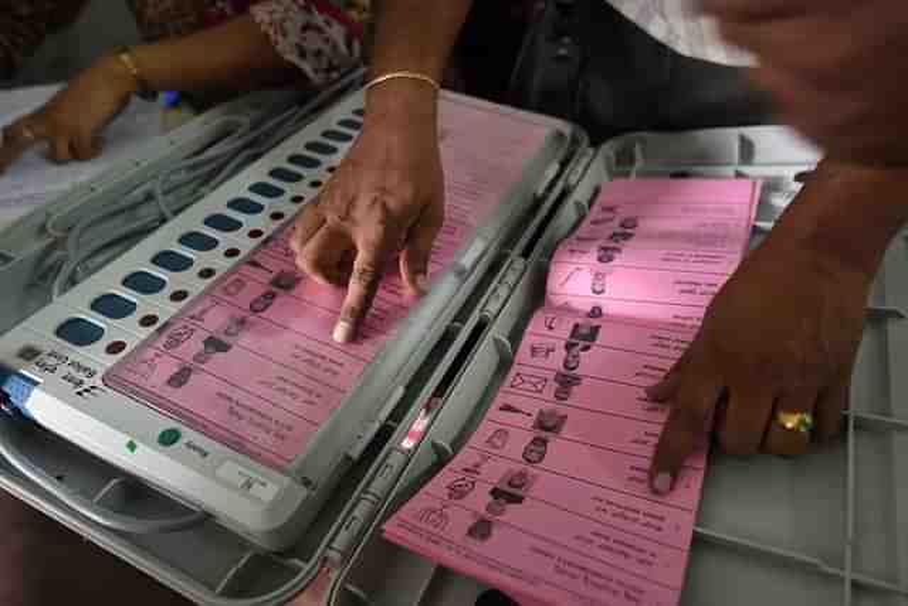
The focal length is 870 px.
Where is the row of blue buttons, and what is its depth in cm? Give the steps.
Position in the image: (197, 240)
Endpoints: (64, 339), (359, 115)
Apparent size = √((359 − 64)² + (339 − 115)²) = 370 px
Actual size ≈ 28.1 cm
Distance from the camera = focal length × actual size / apparent size = 870 × 28.1 / 370 = 66.1 cm
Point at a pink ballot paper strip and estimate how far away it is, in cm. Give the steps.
Position in the image: (288, 315)
Endpoints: (178, 417), (548, 128)
Apparent size = √((548 − 178)² + (417 − 128)²) = 469 px
Actual size ≈ 33.2 cm
Distance from the camera = focal length × actual size / apparent size = 870 × 33.2 / 469 = 61.6 cm
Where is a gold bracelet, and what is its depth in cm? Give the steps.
Position in the image: (402, 77)
Endpoints: (366, 83), (440, 85)
Apparent size = √((440 − 366)² + (85 − 83)²) = 74 px
Actual size ≈ 6.2 cm
Distance from the camera = focal length × actual size / apparent size = 870 × 6.2 / 74 = 72.9 cm
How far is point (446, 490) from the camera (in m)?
0.557
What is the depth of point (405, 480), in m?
0.559
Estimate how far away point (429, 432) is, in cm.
58.0
